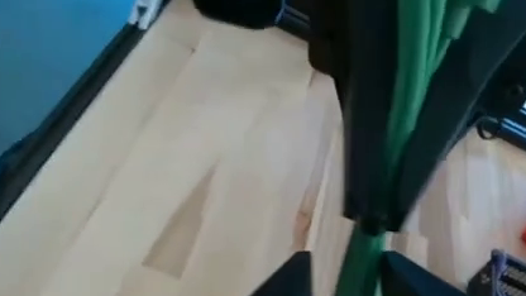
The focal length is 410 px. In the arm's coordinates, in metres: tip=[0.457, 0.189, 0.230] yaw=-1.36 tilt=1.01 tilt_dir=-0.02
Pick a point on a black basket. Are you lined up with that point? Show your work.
Black basket: pixel (525, 283)
Going straight down, the gripper lands at: (352, 266)
Error right in the image ~ 0.303 m
Error up in the image ~ 0.122 m (measured parallel to the ground, though from here the point appears below the landing spot)
Image right, in the arm's axes = (cos(yaw), sin(yaw)) = (cos(-1.36), sin(-1.36)) = (0.209, -0.978)
Image up, in the arm's axes = (-sin(yaw), cos(yaw)) = (0.978, 0.209)
Move = error right * image right + error up * image up = 0.303 * (0.209, -0.978) + 0.122 * (0.978, 0.209) = (0.183, -0.271) m
Target = tip + move = (0.457, 0.189) + (0.183, -0.271) = (0.640, -0.082) m
Distance to move = sqrt(0.183**2 + (-0.271)**2) = 0.327 m
Lined up (within 0.02 m)? 0.327 >= 0.02, so no
